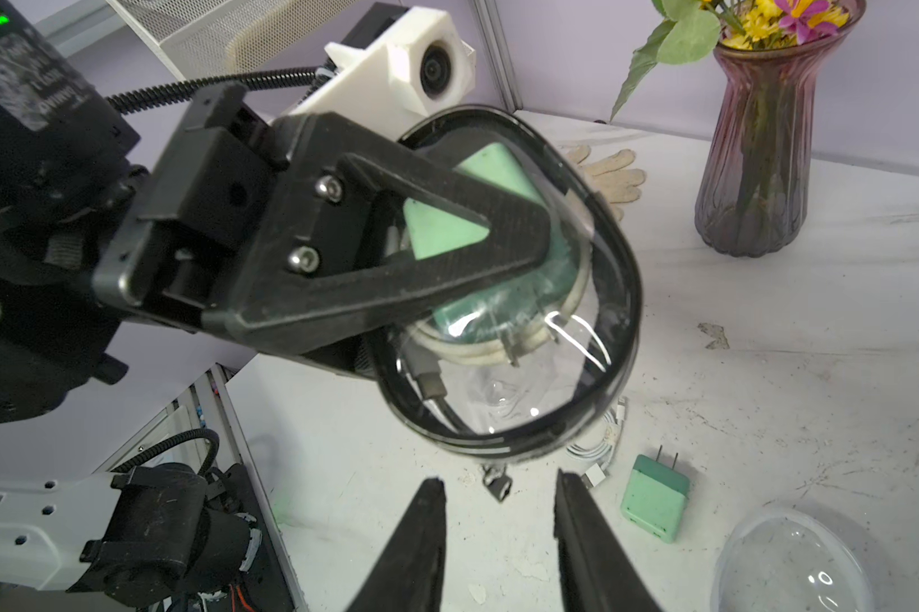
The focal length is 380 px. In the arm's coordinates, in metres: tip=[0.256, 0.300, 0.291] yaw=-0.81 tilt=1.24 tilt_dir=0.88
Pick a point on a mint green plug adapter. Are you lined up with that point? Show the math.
Mint green plug adapter: pixel (657, 488)
Spot straight below the gripper: (498, 496)
Gap right in the picture ≈ 0.051 m
Gap up in the picture ≈ 0.066 m
Picture right, in the arm's axes = (cos(yaw), sin(yaw)) = (cos(-0.81), sin(-0.81)) = (0.689, -0.724)
Picture up, in the arm's axes = (-sin(yaw), cos(yaw)) = (0.724, 0.689)
Move = gap right * picture right + gap up * picture up = 0.051 * (0.689, -0.724) + 0.066 * (0.724, 0.689) = (0.083, 0.009) m
Target = tip + move = (0.256, 0.300) + (0.083, 0.009) = (0.339, 0.309) m
Length of the move = sqrt(0.083^2 + 0.009^2) = 0.083 m
Lined up (within 0.02 m)? 0.083 >= 0.02, so no
